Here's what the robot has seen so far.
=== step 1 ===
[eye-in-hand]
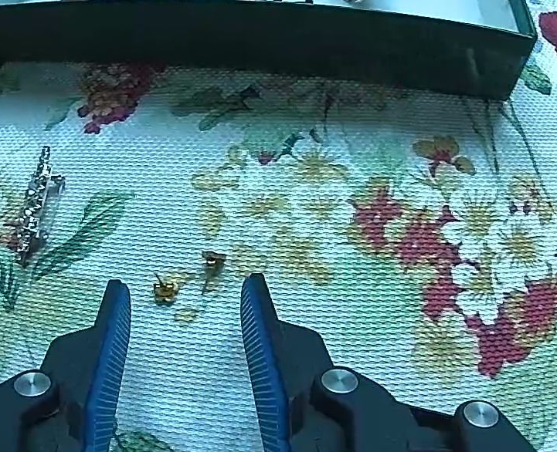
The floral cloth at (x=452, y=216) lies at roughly 15 cm from the camera.
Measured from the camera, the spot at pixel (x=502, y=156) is 16 cm away.
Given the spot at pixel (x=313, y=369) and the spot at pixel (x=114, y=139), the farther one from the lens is the spot at pixel (x=114, y=139).
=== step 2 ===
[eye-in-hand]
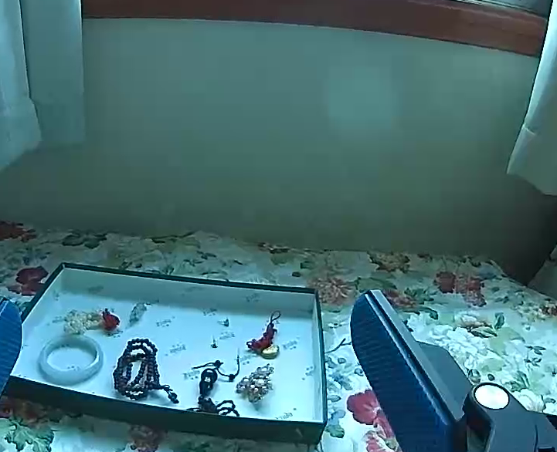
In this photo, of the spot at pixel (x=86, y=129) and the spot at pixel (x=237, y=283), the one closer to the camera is the spot at pixel (x=237, y=283).
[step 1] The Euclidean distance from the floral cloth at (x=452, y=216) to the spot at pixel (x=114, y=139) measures 12 cm.
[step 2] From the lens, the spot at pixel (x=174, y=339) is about 52 cm away.
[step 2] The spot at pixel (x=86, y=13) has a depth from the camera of 64 cm.
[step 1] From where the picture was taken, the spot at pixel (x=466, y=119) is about 17 cm away.
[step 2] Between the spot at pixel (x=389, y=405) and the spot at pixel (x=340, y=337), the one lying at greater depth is the spot at pixel (x=340, y=337).
